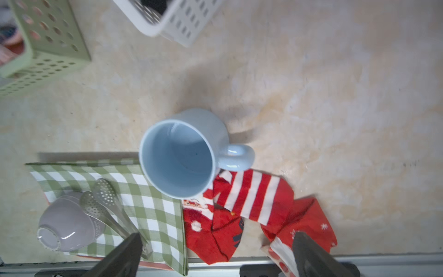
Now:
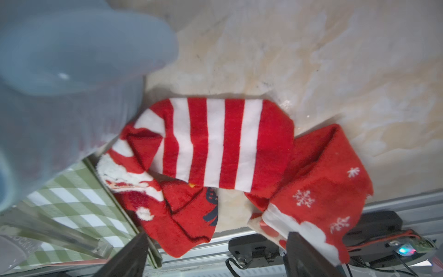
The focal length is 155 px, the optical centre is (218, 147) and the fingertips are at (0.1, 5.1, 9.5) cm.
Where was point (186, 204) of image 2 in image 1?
[224, 225]
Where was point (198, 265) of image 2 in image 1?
out of view
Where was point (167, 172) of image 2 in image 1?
[219, 202]
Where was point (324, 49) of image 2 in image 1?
[309, 164]
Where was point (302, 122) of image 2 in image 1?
[298, 192]
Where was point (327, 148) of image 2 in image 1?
[309, 209]
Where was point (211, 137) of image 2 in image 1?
[251, 189]
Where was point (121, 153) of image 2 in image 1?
[208, 186]
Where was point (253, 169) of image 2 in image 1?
[270, 212]
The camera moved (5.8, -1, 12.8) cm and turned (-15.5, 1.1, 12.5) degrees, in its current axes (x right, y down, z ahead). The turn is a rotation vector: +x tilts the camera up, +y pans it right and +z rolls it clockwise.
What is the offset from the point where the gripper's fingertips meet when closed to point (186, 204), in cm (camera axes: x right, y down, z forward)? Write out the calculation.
Same point in image 1: (224, 225)
Lens distortion: small
Without the rotation = (224, 225) rotated by (15.5, -1.1, -12.5) degrees = (232, 175)
Parallax in x = 232 − 186 = 46 px
Pixels from centre = 232 − 218 = 14 px
Depth = (focal length × move right − pixels from centre × move ahead) ÷ parallax = (155 × 5.8 − 14 × 12.8) ÷ 46 = (899 − 179.2) ÷ 46 = 719.8 ÷ 46 = 15.6 cm
Right of the camera ≈ -3.3 cm
Down from the camera ≈ 5.4 cm
From the fingertips = (right, down, depth) − fingertips = (-3.3, 5.4, 15.6) − (0.1, 5.1, 9.5) = (-3.4, 0.3, 6.1) cm
Between the fingers? no
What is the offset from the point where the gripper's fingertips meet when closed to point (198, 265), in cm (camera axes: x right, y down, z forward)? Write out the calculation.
Same point in image 1: out of view, so can't triangulate
Estimated depth ≈ 27.7 cm
Right of the camera ≈ -3.6 cm
Down from the camera ≈ 19.7 cm
From the fingertips = (right, down, depth) − fingertips = (-3.6, 19.7, 27.7) − (0.1, 5.1, 9.5) = (-3.7, 14.6, 18.2) cm
Between the fingers? no
